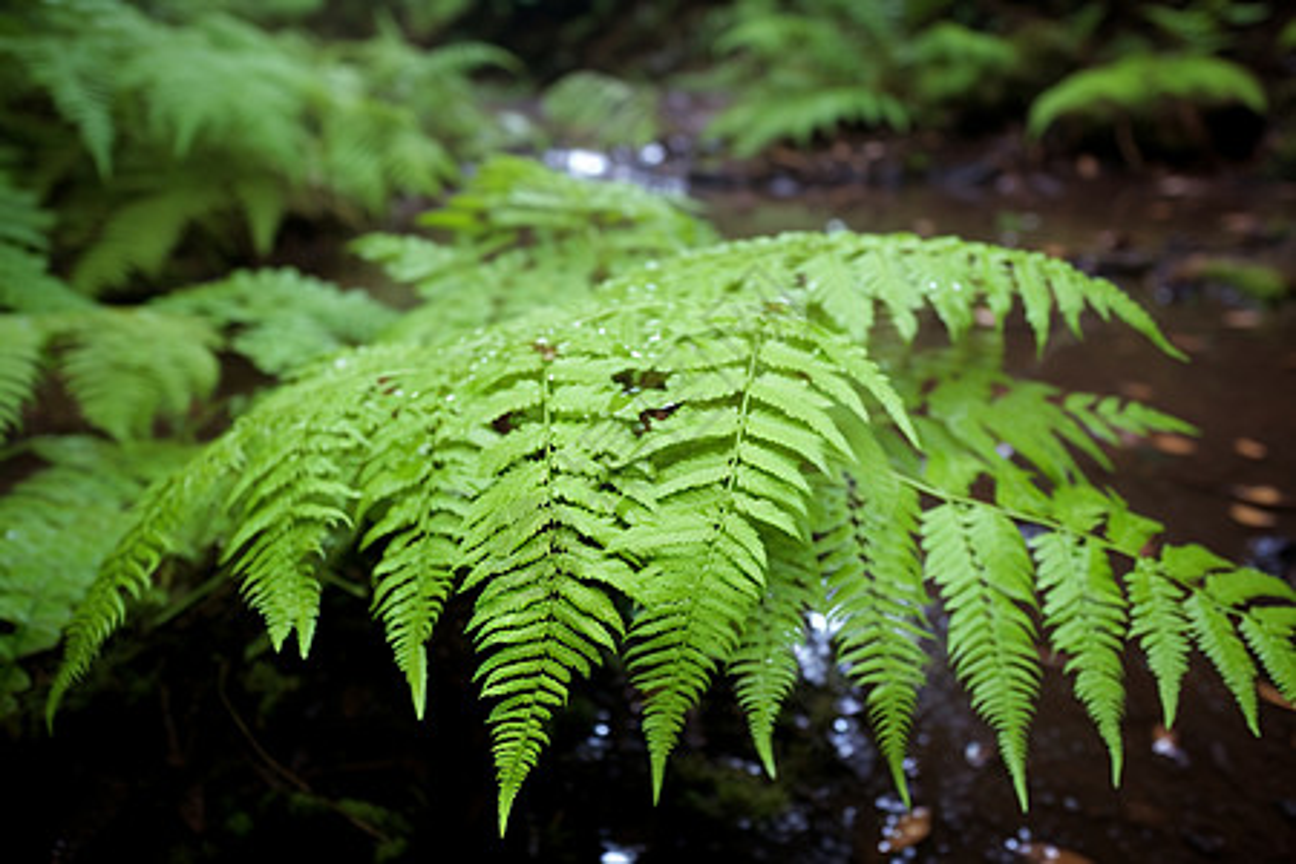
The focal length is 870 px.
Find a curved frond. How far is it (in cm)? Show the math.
Location: (542, 551)
Opposite edges: (502, 828), (560, 349)
Size in the image = √((560 - 502)² + (828 - 349)²) = 482 px
Physical size ≈ 18.1 cm
Distance from the camera = focal length · physical size / size in the image = 870 · 18.1 / 482 = 32.7 cm
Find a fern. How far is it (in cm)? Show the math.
Location: (876, 594)
Opposite edges: (862, 436), (905, 799)
Size in the image = √((905 - 862)² + (799 - 436)²) = 366 px
Physical size ≈ 15.7 cm
Distance from the camera = focal length · physical size / size in the image = 870 · 15.7 / 366 = 37.3 cm
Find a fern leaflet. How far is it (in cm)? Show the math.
Location: (989, 617)
Opposite edges: (963, 505), (1023, 807)
Size in the image = √((1023 - 963)² + (807 - 505)²) = 308 px
Physical size ≈ 13.2 cm
Distance from the camera = focal length · physical size / size in the image = 870 · 13.2 / 308 = 37.3 cm
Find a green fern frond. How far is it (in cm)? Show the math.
Location: (902, 283)
Opposite edges: (614, 283), (1150, 318)
Size in the image = √((1150 - 614)² + (318 - 283)²) = 537 px
Physical size ≈ 28.8 cm
Distance from the camera = focal length · physical size / size in the image = 870 · 28.8 / 537 = 46.7 cm
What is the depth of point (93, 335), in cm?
61.9
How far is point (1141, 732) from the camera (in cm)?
56.7
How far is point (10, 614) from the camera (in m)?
0.444
